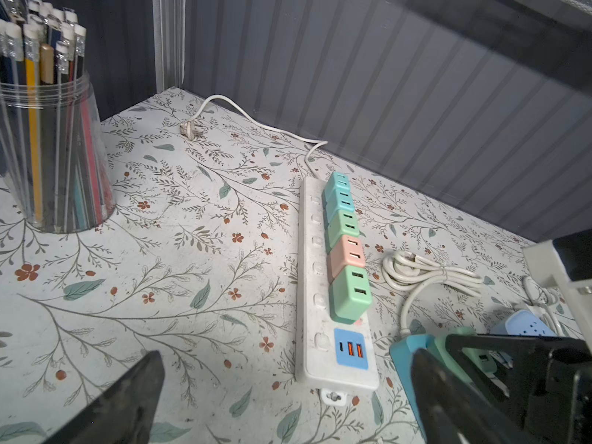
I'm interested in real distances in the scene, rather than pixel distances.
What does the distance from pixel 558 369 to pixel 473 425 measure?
6.33 inches

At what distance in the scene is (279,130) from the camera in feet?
1.895

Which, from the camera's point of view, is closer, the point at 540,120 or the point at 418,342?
the point at 418,342

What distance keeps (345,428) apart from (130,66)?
0.642 meters

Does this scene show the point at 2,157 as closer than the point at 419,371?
No

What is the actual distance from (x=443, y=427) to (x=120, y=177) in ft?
1.338

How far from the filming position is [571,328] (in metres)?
0.452

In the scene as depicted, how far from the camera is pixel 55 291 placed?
22.5cm

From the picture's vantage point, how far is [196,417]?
0.660 ft

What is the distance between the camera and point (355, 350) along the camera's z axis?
25.5 centimetres

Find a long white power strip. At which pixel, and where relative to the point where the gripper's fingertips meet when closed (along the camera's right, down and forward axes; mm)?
(309, 269), offset (21, 3, 211)

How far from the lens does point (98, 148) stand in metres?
0.249

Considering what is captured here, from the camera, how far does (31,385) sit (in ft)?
0.590

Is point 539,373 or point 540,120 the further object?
point 540,120

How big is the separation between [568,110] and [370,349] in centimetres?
60.0

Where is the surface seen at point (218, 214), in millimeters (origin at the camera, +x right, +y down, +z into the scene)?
(-112, -11, 355)

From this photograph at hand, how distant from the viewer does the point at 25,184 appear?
22.0 centimetres

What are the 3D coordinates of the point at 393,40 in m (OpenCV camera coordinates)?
(0.185, -0.325, 0.484)
